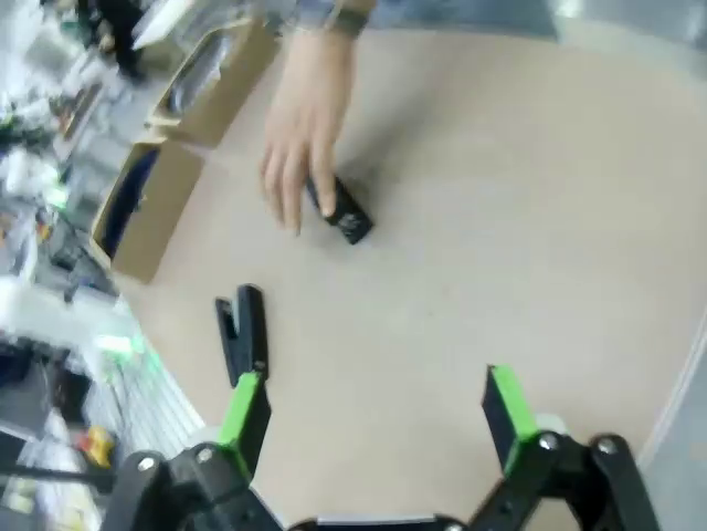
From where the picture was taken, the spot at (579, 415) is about 0.254 meters away.
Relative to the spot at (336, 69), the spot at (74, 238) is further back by 1.591 meters.
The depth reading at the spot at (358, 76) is 0.508 meters.
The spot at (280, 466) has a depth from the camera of 0.383 meters.
